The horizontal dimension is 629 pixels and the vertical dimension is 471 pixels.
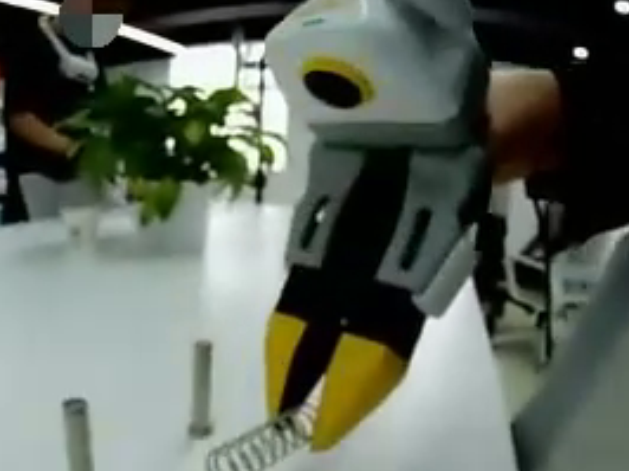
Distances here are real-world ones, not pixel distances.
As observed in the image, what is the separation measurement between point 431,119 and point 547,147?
10.0cm

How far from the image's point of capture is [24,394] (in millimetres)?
297

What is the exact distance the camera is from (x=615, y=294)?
0.305 m

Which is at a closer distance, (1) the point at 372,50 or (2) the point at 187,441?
(1) the point at 372,50

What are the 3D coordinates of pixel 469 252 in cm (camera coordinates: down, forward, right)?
(0.4, 18.3, 5.8)

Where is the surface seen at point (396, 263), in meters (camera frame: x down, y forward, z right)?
(0.010, 0.190, 0.031)

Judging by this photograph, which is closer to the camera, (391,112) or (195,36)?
(391,112)

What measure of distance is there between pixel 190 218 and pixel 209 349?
2.004 feet

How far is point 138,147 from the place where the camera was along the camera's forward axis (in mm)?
803

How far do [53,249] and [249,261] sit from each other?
38.6 cm

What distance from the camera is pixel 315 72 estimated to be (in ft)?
0.589

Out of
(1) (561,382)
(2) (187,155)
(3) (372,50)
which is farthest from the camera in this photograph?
(2) (187,155)

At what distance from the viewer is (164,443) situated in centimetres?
26.1

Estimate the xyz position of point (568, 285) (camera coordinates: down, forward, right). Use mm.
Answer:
(259, 3189, 1784)

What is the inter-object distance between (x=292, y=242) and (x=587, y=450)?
22.1 centimetres

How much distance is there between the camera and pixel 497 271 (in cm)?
342.7

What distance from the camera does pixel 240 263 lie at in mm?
823

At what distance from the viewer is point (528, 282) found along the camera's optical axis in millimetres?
3342

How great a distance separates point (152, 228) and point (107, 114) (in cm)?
21.8

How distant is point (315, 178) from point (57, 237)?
37.85 inches

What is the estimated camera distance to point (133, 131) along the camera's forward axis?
80.1cm

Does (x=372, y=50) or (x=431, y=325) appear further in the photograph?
(x=431, y=325)

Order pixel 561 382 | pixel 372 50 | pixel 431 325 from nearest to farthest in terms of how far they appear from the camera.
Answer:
pixel 372 50
pixel 561 382
pixel 431 325
